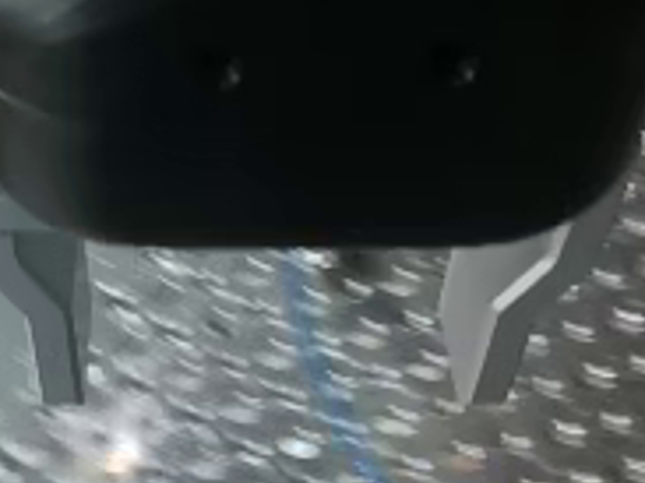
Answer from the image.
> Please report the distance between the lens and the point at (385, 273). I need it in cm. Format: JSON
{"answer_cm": 33.0}
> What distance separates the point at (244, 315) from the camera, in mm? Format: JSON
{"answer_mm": 322}
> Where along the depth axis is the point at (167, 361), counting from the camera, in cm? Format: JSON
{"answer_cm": 31.5}
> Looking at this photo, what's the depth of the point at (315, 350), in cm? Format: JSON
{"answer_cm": 31.7}
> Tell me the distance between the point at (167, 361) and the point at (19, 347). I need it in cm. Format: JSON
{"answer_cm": 4.6}
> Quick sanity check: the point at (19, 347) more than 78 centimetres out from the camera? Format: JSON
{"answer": false}
